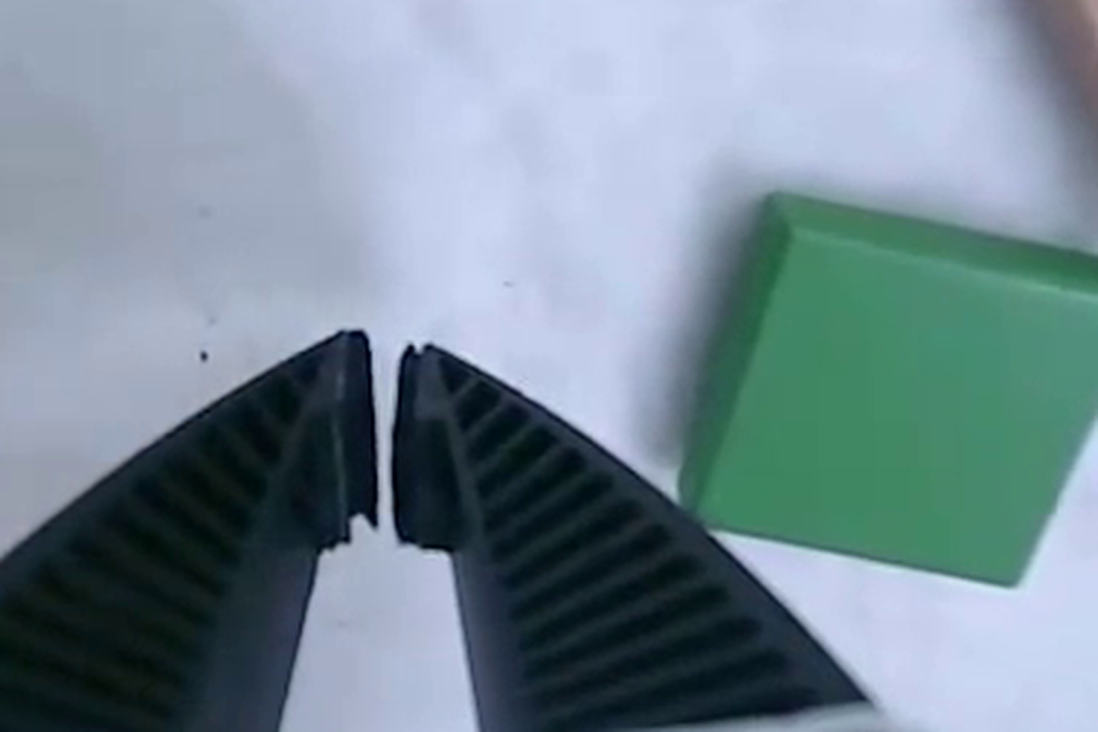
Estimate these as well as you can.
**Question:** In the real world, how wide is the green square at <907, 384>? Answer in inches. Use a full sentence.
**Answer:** The real-world width of the green square at <907, 384> is close to 1.4 in.

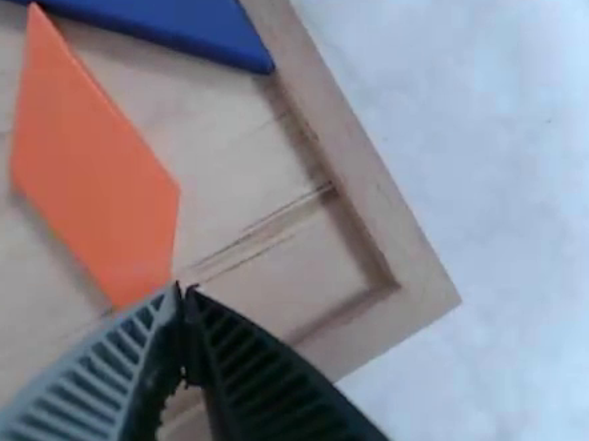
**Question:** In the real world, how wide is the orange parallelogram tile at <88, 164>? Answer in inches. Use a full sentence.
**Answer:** The real-world width of the orange parallelogram tile at <88, 164> is close to 1.1 in.

